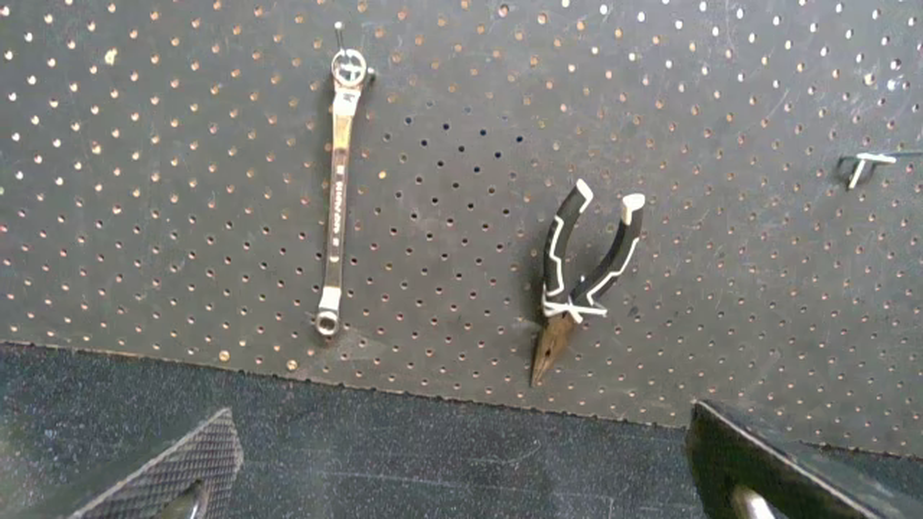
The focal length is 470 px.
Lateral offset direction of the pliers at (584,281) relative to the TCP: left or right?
right

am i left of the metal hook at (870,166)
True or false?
true

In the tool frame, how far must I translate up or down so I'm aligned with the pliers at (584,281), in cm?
down 8.7 cm

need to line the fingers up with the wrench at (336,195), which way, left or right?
left

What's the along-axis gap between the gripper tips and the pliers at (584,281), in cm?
around 22.5 cm

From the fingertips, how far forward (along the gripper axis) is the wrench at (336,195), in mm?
around 225 mm

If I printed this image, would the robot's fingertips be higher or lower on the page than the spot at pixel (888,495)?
higher

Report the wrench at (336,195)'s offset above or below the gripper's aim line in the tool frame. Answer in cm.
down 2.7 cm

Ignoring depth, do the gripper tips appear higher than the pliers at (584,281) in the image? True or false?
false

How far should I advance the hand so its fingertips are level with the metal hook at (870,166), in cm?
around 27.8 cm

